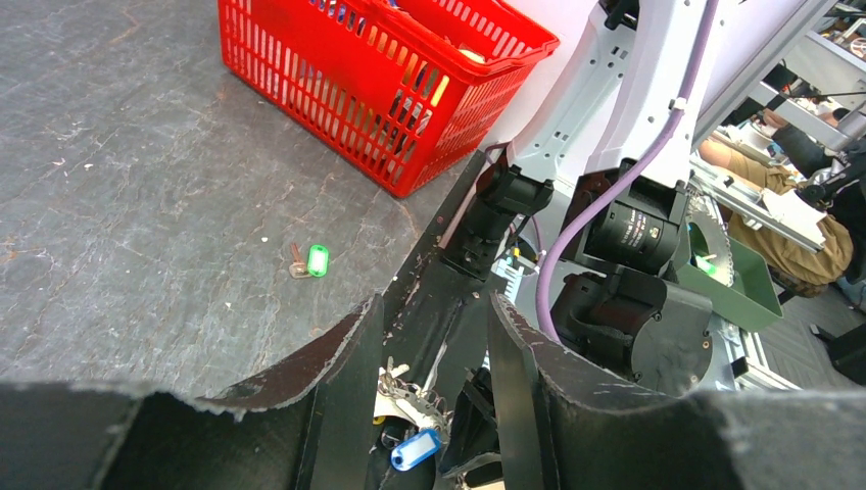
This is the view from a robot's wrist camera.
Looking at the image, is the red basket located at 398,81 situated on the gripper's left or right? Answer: left
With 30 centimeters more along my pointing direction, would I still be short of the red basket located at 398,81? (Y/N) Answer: Y
